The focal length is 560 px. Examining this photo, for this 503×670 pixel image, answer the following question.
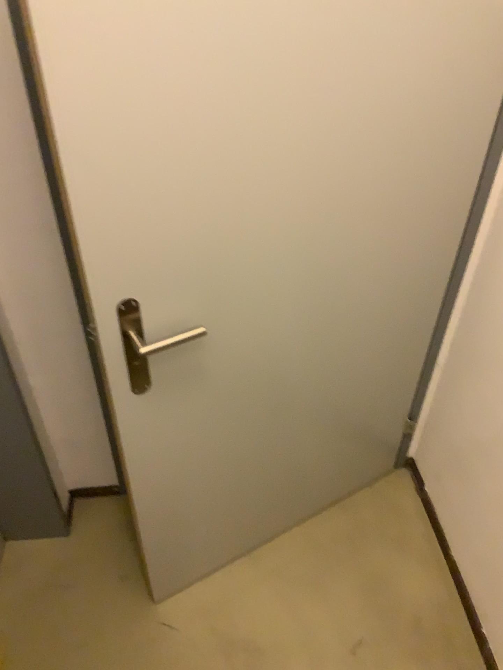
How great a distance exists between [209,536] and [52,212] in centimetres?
98

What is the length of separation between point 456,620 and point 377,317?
0.93 meters

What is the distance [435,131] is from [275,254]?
16.3 inches

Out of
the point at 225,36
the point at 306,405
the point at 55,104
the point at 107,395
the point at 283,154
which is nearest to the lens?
the point at 55,104

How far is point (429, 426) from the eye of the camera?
1796mm

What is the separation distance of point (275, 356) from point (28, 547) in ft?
3.57

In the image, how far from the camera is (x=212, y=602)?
1.64 m

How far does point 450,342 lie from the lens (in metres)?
1.62

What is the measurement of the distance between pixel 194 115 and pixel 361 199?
44cm

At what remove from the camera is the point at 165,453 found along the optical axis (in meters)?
1.27

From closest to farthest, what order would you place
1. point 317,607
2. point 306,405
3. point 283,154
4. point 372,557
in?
point 283,154 < point 306,405 < point 317,607 < point 372,557

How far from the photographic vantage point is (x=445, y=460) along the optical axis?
1.69 meters

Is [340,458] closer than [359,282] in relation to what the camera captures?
No

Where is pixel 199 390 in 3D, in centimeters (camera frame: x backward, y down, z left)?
(-120, 13, 11)

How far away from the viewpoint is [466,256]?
4.69 ft

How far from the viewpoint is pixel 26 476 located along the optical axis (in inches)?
63.4

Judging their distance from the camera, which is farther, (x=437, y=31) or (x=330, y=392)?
(x=330, y=392)

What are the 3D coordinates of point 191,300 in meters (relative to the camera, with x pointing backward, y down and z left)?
(-1.04, -0.05, 0.11)

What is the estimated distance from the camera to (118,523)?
1820 mm

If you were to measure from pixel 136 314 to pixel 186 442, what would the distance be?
16.2 inches

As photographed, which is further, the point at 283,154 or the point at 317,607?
the point at 317,607

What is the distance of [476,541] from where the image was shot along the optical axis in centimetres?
154

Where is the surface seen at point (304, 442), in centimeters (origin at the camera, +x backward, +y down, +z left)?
(-156, 32, -15)
